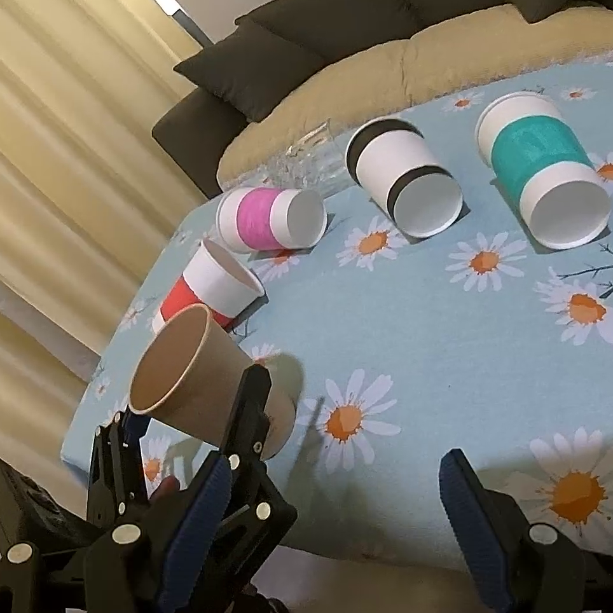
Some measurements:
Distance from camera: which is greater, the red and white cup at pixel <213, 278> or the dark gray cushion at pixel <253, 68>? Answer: dark gray cushion
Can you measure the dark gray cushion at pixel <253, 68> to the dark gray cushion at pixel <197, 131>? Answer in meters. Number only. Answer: 0.263
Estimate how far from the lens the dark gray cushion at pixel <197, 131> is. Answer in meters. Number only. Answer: 0.902
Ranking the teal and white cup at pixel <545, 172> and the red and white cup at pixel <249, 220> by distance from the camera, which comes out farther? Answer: red and white cup
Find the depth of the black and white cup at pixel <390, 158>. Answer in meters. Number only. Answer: 0.255
